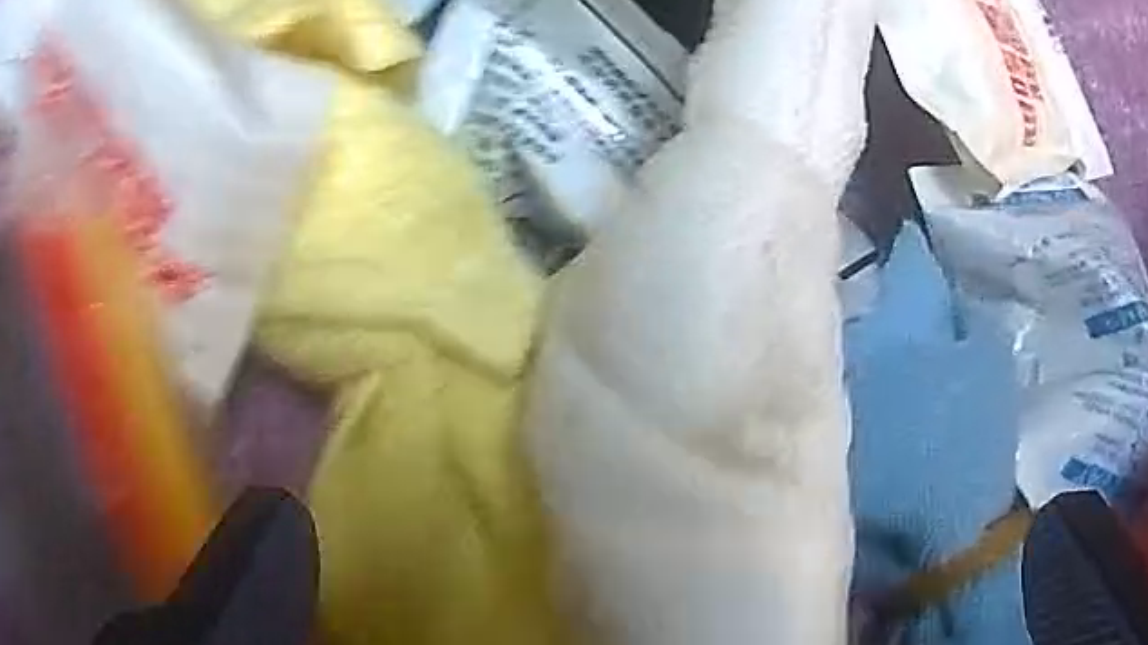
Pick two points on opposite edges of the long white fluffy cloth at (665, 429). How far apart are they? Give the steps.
Actual span ~ 4.2 cm
Edges: (523, 425), (849, 435)
Span in the image = sqrt((849 - 523)**2 + (435 - 425)**2) = 326 px
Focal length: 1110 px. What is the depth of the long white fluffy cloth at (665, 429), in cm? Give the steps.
Depth = focal length * actual span / span in the image = 1110 * 4.2 / 326 = 14.3 cm
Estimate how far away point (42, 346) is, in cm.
13.7
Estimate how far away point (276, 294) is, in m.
0.155
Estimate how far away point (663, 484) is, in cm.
13.0
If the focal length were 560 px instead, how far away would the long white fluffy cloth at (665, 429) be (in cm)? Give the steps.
Depth = focal length * actual span / span in the image = 560 * 4.2 / 326 = 7.2 cm
